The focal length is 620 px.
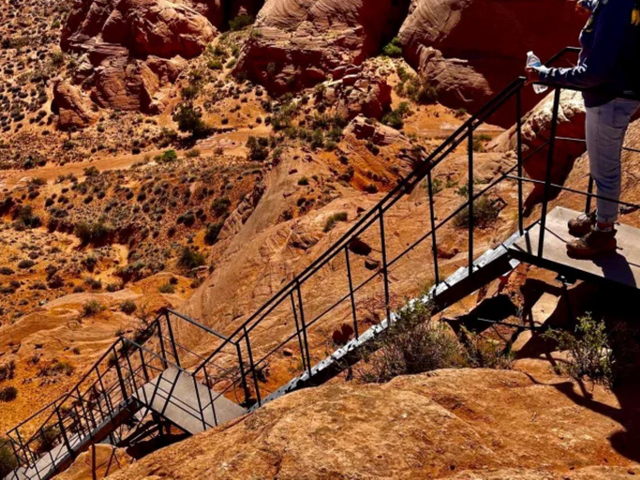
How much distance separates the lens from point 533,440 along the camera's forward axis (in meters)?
4.00

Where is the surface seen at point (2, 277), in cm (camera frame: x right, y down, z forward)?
(-1313, 153, 2587)

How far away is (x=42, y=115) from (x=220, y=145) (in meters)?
15.3

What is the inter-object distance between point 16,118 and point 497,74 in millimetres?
32433

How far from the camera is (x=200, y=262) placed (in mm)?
24931

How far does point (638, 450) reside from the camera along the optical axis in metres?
3.85

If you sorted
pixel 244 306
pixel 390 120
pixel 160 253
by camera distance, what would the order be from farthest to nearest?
pixel 390 120 > pixel 160 253 > pixel 244 306

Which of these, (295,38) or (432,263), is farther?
(295,38)

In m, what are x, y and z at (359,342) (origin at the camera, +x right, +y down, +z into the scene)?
(0.40, 1.05, 6.38)

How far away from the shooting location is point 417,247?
41.6 ft

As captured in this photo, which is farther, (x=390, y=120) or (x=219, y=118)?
(x=219, y=118)

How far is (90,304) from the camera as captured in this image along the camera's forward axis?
19881mm

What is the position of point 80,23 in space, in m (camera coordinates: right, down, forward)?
(-18.41, -16.58, 47.96)

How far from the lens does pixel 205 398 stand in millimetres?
8448

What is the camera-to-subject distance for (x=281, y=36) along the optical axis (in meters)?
39.3

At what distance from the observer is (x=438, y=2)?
119 ft

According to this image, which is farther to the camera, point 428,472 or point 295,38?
point 295,38

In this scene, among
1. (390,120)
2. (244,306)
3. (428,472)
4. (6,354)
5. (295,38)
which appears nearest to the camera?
(428,472)

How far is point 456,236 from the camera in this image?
12.1 metres

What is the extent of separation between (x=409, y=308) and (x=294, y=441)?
6.90 ft

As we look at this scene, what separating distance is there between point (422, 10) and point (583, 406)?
3667cm

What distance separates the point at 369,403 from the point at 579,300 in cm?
268

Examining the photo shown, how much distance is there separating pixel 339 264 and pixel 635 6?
9399 millimetres
